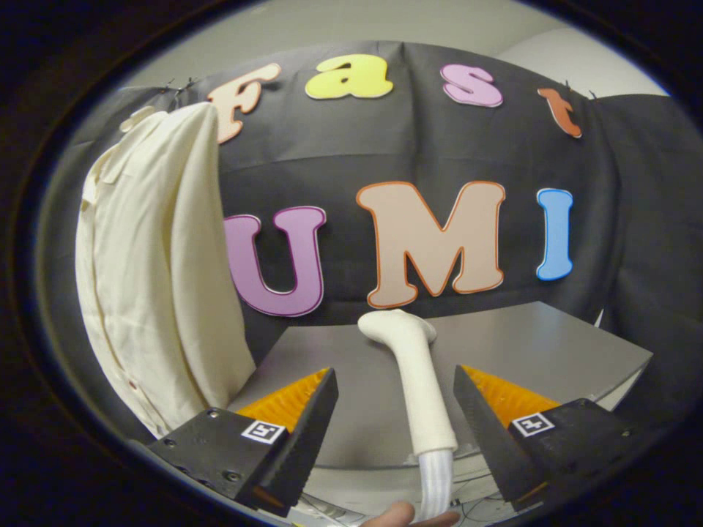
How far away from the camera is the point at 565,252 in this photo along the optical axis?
497mm

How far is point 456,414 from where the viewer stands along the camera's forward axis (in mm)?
164

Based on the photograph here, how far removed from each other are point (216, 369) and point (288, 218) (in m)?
0.399

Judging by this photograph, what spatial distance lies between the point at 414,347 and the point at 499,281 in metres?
0.436

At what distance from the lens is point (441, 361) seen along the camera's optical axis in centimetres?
26.5

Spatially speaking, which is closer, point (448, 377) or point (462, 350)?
point (448, 377)

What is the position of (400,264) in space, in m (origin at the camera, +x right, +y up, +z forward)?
(0.109, -0.003, 0.530)

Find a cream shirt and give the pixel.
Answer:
(150, 271)

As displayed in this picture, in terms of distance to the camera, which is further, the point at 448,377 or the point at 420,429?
the point at 448,377

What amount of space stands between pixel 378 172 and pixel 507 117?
1.459 feet

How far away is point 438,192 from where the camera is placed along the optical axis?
0.499 metres

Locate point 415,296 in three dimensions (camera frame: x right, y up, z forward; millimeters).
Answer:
(150, -91, 547)

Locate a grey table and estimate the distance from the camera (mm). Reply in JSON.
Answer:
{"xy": [553, 351], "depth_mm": 214}

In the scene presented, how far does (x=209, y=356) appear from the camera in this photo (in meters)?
0.196

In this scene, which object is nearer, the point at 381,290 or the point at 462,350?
the point at 462,350

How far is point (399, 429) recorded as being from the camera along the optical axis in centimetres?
16.1

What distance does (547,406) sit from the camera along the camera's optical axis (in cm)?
6.3

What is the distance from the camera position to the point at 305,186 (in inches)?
20.13

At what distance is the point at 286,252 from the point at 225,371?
374 millimetres
